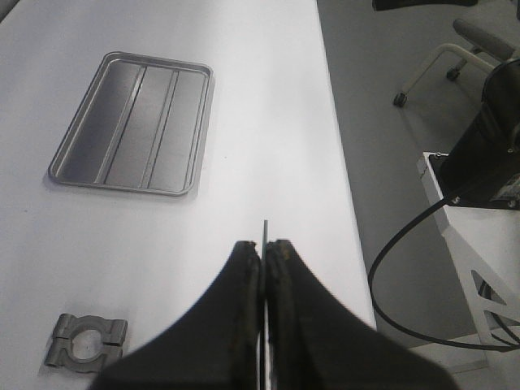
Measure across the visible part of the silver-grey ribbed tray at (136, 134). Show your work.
Actual size ~ 15.0 cm
Edges: (76, 115), (204, 135)
Apparent size = sqrt((204 - 76)**2 + (135 - 115)**2) = 130 px
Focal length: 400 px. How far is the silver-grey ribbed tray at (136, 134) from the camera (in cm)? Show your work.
Distance = focal length * actual size / apparent size = 400 * 15.0 / 130 = 46.2 cm
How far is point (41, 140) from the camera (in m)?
0.448
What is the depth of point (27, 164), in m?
0.423
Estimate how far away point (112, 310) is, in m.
0.337
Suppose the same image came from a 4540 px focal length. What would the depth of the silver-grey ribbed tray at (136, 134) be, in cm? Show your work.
Distance = focal length * actual size / apparent size = 4540 * 15.0 / 130 = 523.8 cm
